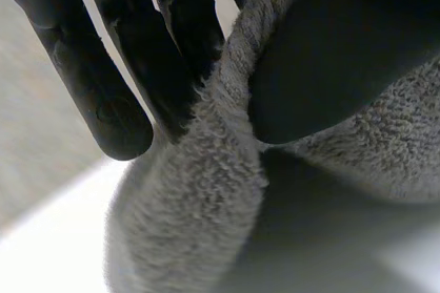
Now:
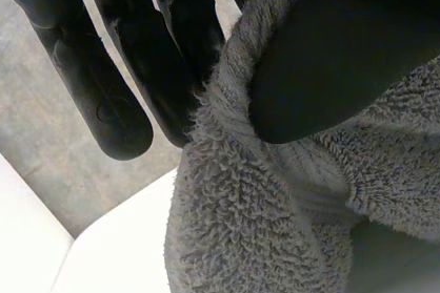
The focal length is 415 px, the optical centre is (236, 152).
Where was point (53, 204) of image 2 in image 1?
out of view
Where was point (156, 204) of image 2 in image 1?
[56, 223]
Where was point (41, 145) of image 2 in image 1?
out of view
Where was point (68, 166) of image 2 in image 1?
out of view
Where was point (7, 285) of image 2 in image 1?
out of view
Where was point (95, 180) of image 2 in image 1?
out of view
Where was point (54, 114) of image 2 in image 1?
out of view
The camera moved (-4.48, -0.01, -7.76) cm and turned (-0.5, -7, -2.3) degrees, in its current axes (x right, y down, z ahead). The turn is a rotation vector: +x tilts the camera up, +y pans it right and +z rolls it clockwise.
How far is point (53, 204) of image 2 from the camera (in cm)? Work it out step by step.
Same point in image 1: out of view, so can't triangulate
Estimated depth ≈ 74.2 cm
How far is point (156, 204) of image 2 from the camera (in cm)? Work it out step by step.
Same point in image 1: (56, 223)
Lens distortion: small
Without the rotation = (56, 223) rotated by (0.5, 7, 2.3) degrees = (111, 210)
Shift in x = 111 − 156 = -45 px
Pixels from centre = 111 − 236 = -125 px
Depth = (focal length × move right − pixels from centre × move ahead) ÷ shift = (415 × (-4.48) − (-125) × (-7.76)) ÷ (-45) = (-1859.2 − 970) ÷ (-45) = -2829.2 ÷ (-45) = 62.9 cm
